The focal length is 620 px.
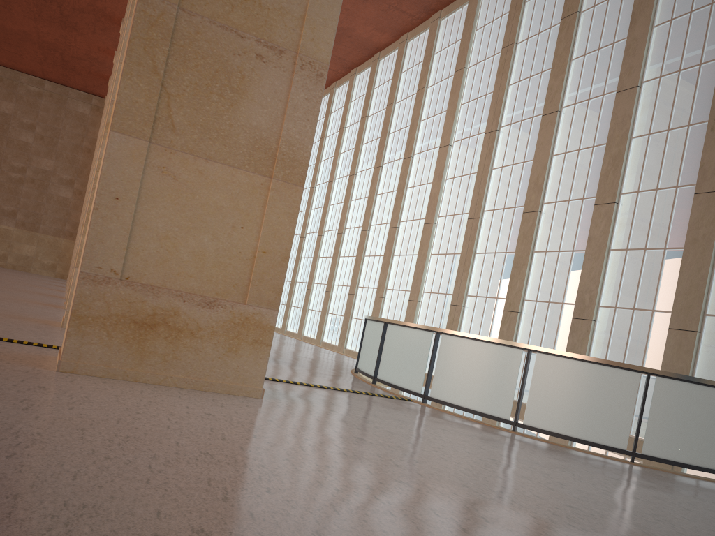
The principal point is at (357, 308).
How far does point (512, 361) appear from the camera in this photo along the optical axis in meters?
12.5

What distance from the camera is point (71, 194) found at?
188 feet

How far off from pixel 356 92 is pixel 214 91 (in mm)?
31042

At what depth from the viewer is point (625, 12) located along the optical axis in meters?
19.3

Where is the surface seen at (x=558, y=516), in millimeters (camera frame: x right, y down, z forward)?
(2046, 2117, 6299)

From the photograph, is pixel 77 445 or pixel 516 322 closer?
pixel 77 445

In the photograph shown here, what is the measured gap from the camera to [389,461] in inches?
286

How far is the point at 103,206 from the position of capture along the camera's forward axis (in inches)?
350

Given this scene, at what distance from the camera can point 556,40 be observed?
22069 millimetres

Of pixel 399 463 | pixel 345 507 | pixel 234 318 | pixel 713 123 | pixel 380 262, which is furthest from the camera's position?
pixel 380 262

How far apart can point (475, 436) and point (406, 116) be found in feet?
79.7

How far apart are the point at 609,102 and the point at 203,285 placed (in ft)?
50.1

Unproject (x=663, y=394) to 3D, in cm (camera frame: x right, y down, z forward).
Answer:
(556, 157, 1122)

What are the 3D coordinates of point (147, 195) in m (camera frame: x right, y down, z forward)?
(-3.11, -1.67, 9.15)

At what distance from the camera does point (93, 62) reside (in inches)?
1902

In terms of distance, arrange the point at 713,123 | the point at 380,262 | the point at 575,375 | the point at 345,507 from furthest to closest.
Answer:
1. the point at 380,262
2. the point at 713,123
3. the point at 575,375
4. the point at 345,507

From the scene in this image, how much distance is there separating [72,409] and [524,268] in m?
17.0

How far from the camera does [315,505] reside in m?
5.03

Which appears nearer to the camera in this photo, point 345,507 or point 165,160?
point 345,507

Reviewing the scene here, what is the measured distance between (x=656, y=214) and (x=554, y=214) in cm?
399

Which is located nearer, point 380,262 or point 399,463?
point 399,463

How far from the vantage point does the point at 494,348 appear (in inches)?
504

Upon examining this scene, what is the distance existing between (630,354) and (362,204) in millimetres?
20555
